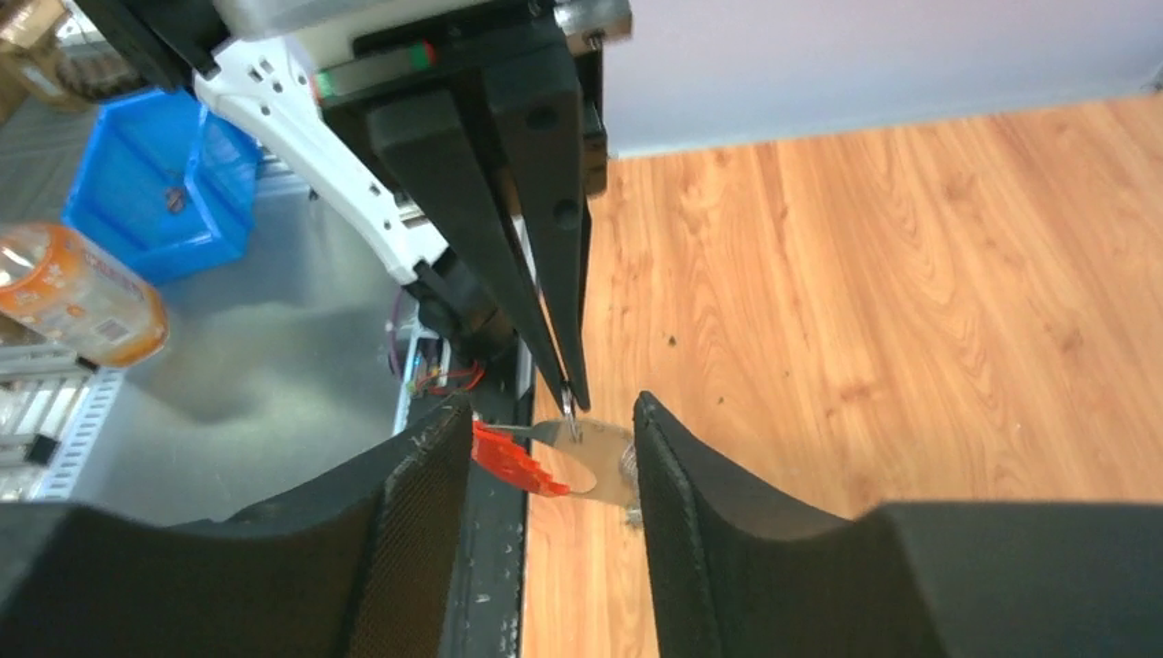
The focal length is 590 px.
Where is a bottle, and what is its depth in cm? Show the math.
Pixel: (74, 295)
Edges: (55, 339), (102, 250)
Apparent size = sqrt((102 - 55)**2 + (339 - 250)**2) = 101 px
Actual size ~ 9.7 cm
Distance from the camera = focal length * actual size / apparent size = 590 * 9.7 / 101 = 56.7 cm
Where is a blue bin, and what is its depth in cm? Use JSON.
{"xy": [159, 202], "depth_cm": 77.2}
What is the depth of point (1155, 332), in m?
0.48
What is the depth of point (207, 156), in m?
0.69
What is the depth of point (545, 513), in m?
0.49
